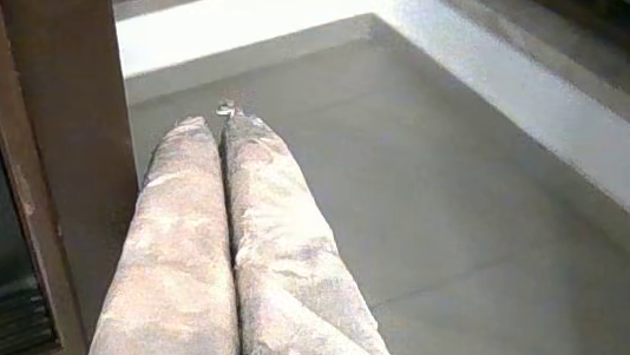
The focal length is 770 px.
The point at (389, 56) is at a depth of 212 centimetres.
The picture puts the point at (309, 102) at a depth of 197 centimetres.
Comparing how far the point at (380, 231) and the point at (240, 54) are from the camera, the nearer is the point at (380, 231).
Relative to the camera, the point at (572, 61) sits at a depth of 170 centimetres.
The point at (623, 252) appears at a camera distance of 167 centimetres.
